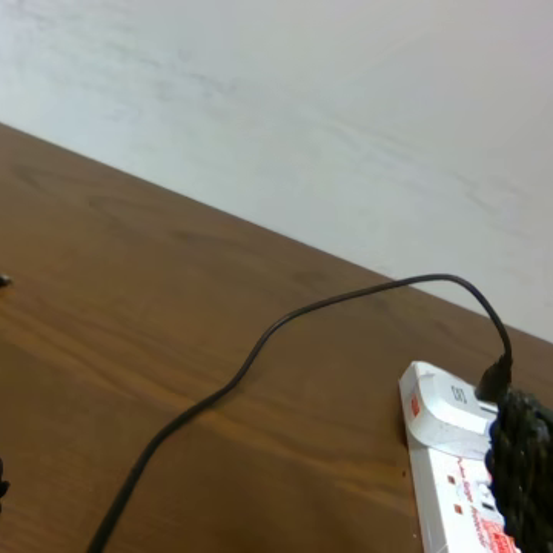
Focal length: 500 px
the power strip horizontal side vs hand:
Right
the power strip distance along gripper axis:
0.183 metres
